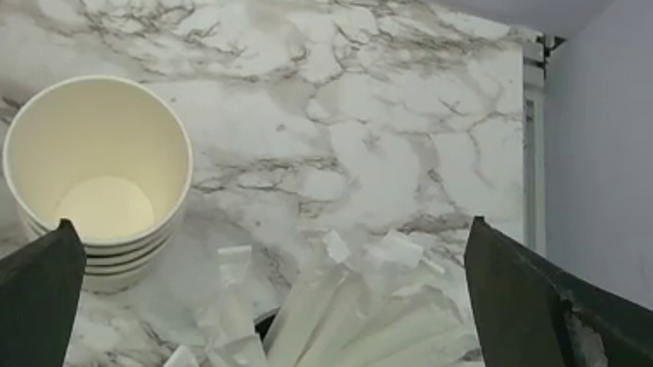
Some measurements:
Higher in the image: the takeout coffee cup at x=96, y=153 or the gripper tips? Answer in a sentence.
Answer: The takeout coffee cup at x=96, y=153 is higher in the image.
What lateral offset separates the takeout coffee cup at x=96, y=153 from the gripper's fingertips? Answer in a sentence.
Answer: It's 0.112 meters left.
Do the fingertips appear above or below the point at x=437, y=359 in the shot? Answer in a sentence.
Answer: In the shot, the fingertips are above the point at x=437, y=359.
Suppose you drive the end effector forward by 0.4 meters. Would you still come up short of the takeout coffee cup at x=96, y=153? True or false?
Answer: false
